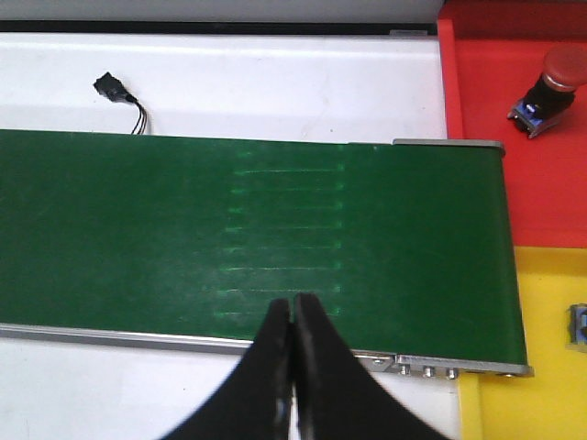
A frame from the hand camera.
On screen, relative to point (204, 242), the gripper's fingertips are lower.
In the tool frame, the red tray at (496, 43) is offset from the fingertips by 7.9 inches to the right, 2.7 inches up and 14.6 inches forward.
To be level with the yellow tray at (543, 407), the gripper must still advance 5.5 inches.
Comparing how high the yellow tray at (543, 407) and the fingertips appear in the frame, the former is lower.
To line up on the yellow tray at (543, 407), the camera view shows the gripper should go down.
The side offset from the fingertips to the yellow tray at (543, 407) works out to 6.6 inches to the right.
